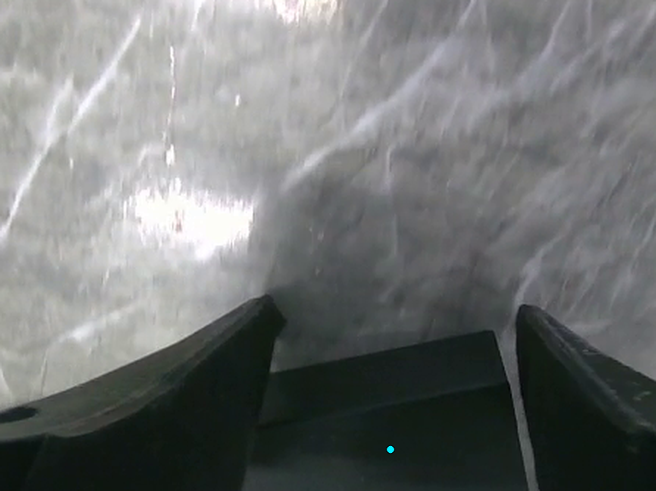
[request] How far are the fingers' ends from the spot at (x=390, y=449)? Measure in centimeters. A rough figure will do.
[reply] 3 centimetres
